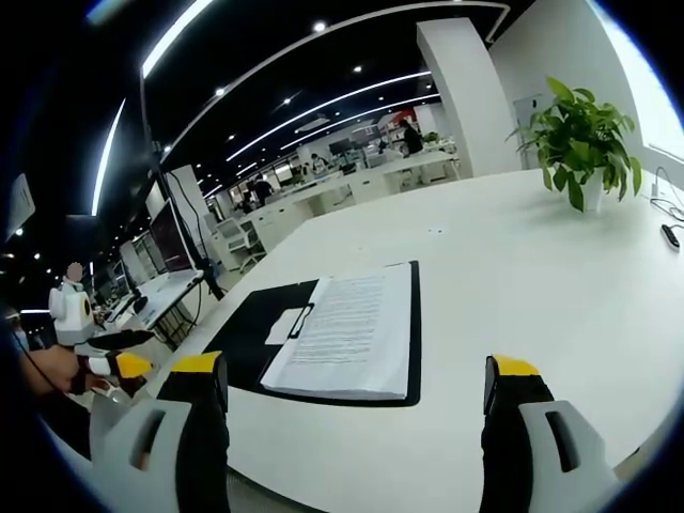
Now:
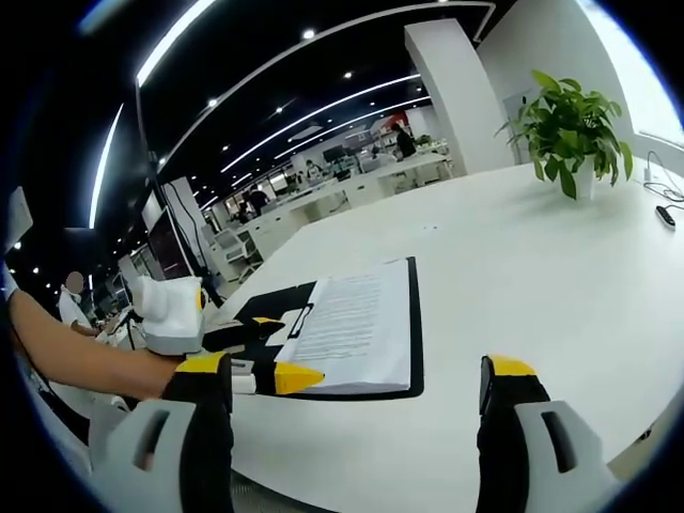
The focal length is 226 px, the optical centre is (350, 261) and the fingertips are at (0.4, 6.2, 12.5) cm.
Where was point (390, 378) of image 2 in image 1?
[388, 386]
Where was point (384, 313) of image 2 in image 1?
[385, 318]
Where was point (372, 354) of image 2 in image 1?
[371, 360]
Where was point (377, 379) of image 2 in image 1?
[375, 387]
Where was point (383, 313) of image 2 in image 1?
[384, 318]
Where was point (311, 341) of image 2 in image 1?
[310, 343]
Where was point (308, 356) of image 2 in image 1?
[307, 359]
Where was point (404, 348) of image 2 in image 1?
[403, 356]
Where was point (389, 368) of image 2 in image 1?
[387, 375]
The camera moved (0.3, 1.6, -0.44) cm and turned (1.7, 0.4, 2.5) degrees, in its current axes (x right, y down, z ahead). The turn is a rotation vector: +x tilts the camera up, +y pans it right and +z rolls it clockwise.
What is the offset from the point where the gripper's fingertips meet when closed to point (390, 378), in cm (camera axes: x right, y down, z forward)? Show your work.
Same point in image 1: (388, 386)
Lens distortion: too large to triangulate
Depth ≈ 22.9 cm
Right of the camera ≈ 4.5 cm
Down from the camera ≈ 13.3 cm
From the fingertips = (right, down, depth) - fingertips = (4.5, 13.3, 22.9) - (0.4, 6.2, 12.5) = (4.1, 7.1, 10.4) cm
Between the fingers? no
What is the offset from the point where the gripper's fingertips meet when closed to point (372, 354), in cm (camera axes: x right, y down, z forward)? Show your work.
Same point in image 1: (371, 360)
Lens distortion: too large to triangulate
Depth ≈ 27.4 cm
Right of the camera ≈ 2.8 cm
Down from the camera ≈ 12.0 cm
From the fingertips = (right, down, depth) - fingertips = (2.8, 12.0, 27.4) - (0.4, 6.2, 12.5) = (2.4, 5.8, 14.9) cm
Between the fingers? no
